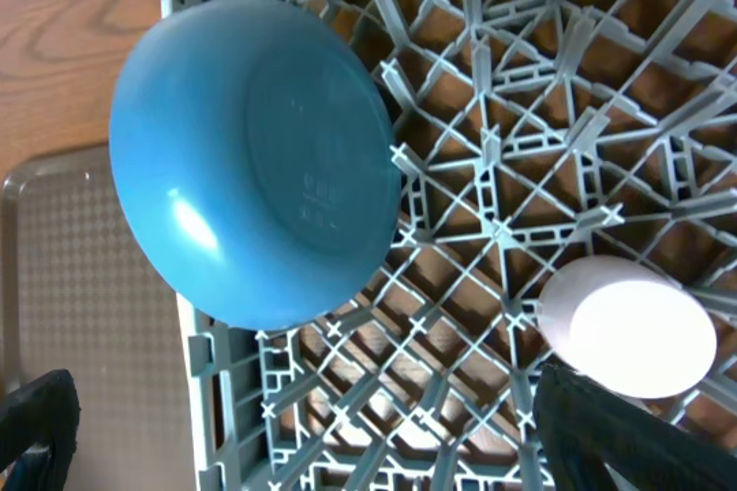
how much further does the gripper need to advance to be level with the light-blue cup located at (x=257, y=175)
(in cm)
12.5

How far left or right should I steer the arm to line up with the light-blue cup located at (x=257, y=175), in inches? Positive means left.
1.0

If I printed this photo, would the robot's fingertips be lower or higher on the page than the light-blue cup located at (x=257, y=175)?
lower

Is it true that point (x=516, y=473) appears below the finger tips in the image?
yes

